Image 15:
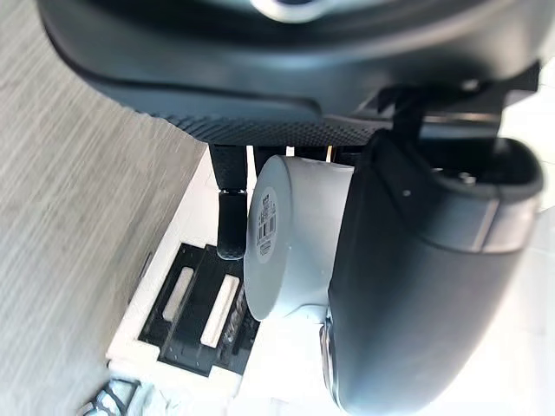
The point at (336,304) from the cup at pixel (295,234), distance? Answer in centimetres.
About 2.5 centimeters
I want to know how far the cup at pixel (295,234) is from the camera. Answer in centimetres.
About 8.2 centimeters
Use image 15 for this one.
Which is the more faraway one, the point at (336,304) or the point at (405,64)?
The point at (336,304)
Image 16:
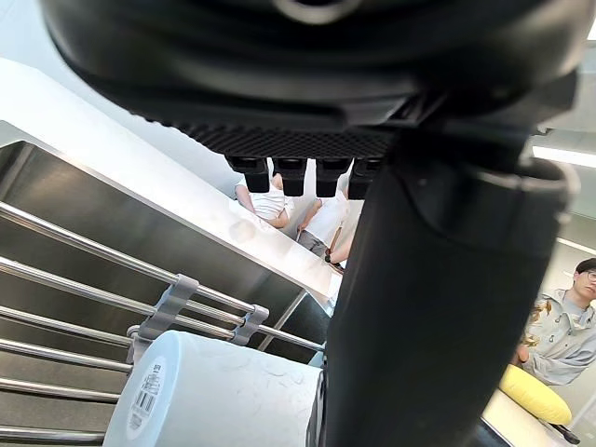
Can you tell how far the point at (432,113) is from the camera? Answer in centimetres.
About 4.7 centimeters
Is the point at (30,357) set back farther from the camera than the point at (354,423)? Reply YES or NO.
YES
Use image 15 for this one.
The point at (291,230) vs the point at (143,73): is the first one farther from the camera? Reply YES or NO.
YES
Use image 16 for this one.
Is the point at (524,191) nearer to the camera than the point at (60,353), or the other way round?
The point at (524,191)
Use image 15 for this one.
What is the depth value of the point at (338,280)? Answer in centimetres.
About 6.6 centimeters
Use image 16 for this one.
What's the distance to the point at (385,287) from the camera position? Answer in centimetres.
About 5.2 centimeters
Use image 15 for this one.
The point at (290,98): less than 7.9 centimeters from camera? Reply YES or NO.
YES
